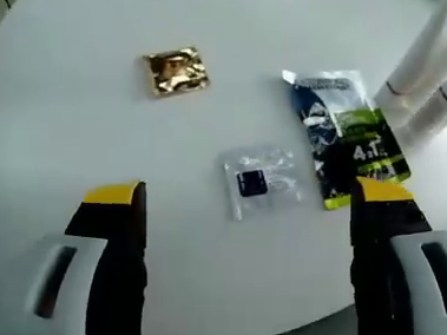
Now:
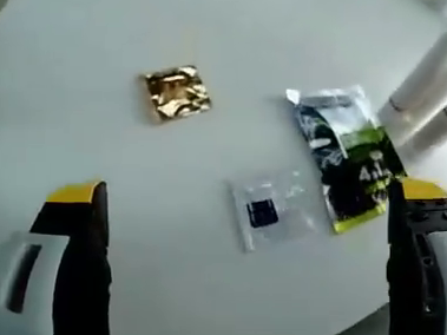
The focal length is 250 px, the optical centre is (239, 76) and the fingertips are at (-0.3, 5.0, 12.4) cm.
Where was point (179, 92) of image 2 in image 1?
[179, 70]
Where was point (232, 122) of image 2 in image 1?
[229, 99]
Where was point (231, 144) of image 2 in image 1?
[226, 119]
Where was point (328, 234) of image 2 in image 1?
[319, 209]
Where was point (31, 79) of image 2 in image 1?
[41, 62]
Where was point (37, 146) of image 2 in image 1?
[43, 124]
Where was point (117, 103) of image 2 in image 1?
[119, 83]
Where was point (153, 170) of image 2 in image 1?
[150, 141]
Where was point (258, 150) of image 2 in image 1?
[253, 125]
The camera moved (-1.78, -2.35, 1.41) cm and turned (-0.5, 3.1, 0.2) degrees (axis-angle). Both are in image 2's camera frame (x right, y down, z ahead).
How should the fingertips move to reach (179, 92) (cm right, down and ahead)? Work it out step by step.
Match in image 1: (179, 70)
Lens distortion: small
With the camera's turn undone = (179, 70) rotated by (0.5, -3.1, -0.2) degrees = (164, 68)
Disparity in y = 68 - 92 = -24 px
Pixels from centre = 68 - 76 = -8 px
Depth = (focal length * move down - pixels from centre * move ahead) / disparity = (250 * (-2.35) - (-8) * 1.41) / (-24) = (-587.5 - (-11.28)) / (-24) = -576.22 / (-24) = 24.0 cm
Right of the camera ≈ -6.0 cm
Down from the camera ≈ 1.5 cm
Offset = (right, down, depth) - fingertips = (-6.0, 1.5, 24.0) - (-0.3, 5.0, 12.4) = (-5.7, -3.5, 11.6) cm
Would closing now pinch that exact spot? no
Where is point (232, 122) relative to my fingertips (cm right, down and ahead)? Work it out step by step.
Match in image 1: (229, 99)
Lens distortion: small
With the camera's turn undone = (229, 99) rotated by (0.5, -3.1, -0.2) degrees = (215, 97)
Disparity in y = 97 - 122 = -25 px
Pixels from centre = 97 - 76 = 21 px
Depth = (focal length * move down - pixels from centre * move ahead) / disparity = (250 * (-2.35) - 21 * 1.41) / (-25) = (-587.5 - 29.61) / (-25) = -617.11 / (-25) = 24.7 cm
Right of the camera = (x - centre x) * depth / focal length = (232 - 239) * 24.7 / 250 = -0.7 cm
Down from the camera = (y - centre y) * depth / focal length = (122 - 76) * 24.7 / 250 = 4.5 cm
Offset = (right, down, depth) - fingertips = (-0.7, 4.5, 24.7) - (-0.3, 5.0, 12.4) = (-0.4, -0.5, 12.3) cm
Would closing now pinch that exact spot? no
